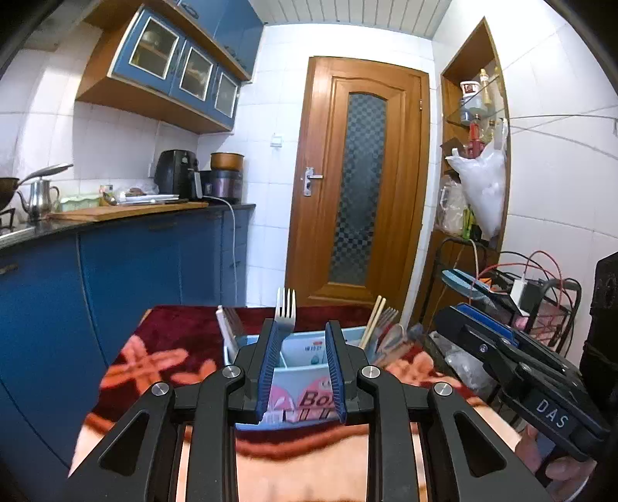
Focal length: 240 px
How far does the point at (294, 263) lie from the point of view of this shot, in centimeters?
The camera is 153.8 centimeters from the point at (294, 263).

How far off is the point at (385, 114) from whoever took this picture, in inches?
About 49.3 inches.

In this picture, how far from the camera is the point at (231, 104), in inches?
The depth is 51.7 inches.

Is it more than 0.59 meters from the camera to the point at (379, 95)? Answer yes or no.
Yes.

